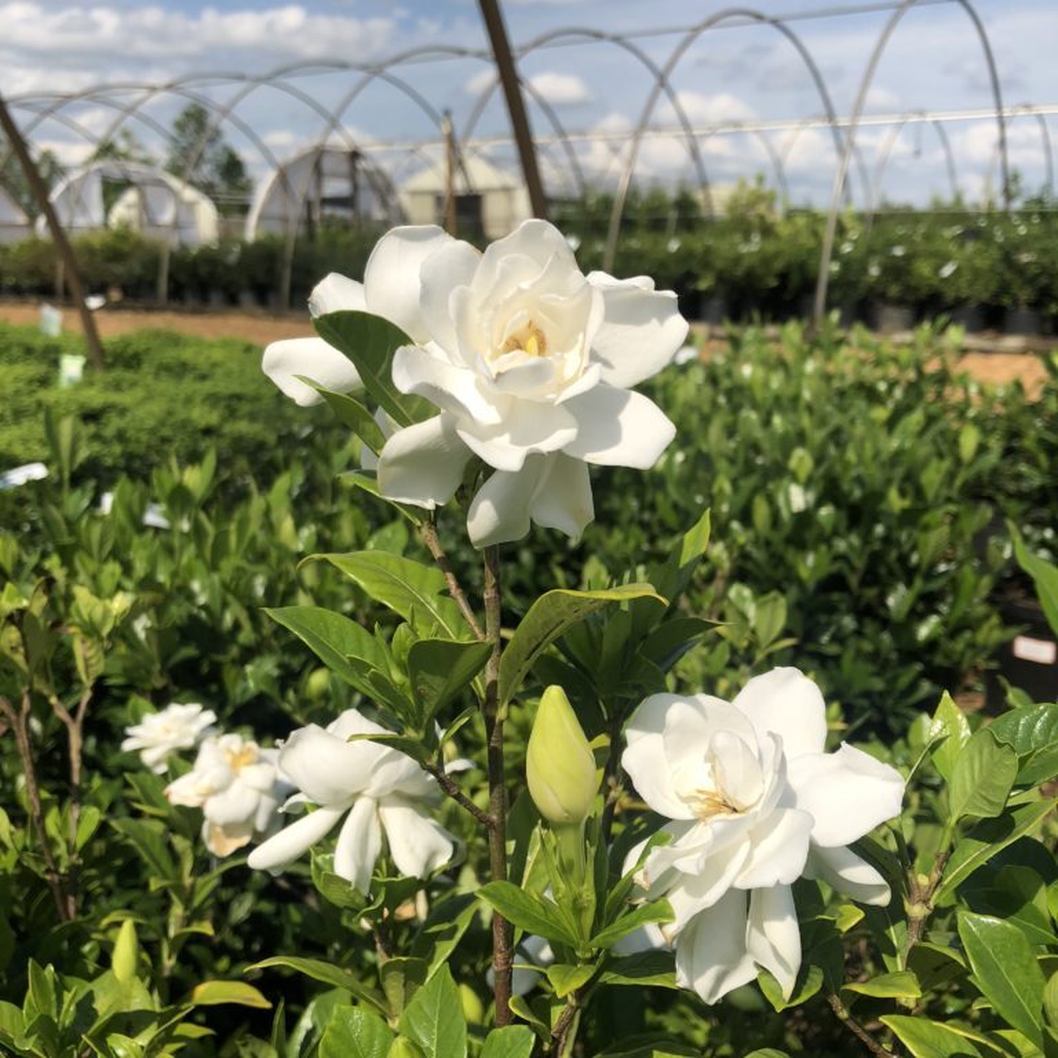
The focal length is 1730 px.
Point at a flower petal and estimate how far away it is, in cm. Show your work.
Position in the image: (774, 934)
Endpoints: (768, 889), (785, 998)
Span in the image = √((785 - 768)² + (998 - 889)²) = 110 px
Physical span ≈ 3.8 cm
Depth = focal length · physical span / span in the image = 1730 · 3.8 / 110 = 59.8 cm
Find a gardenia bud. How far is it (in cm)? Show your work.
Position in the image: (559, 762)
Endpoints: (551, 688), (568, 823)
Span in the image = √((568 - 551)² + (823 - 688)²) = 136 px
Physical span ≈ 4.8 cm
Depth = focal length · physical span / span in the image = 1730 · 4.8 / 136 = 61.1 cm
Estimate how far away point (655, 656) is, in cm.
70.2
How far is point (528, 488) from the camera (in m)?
0.595
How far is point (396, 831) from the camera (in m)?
0.710
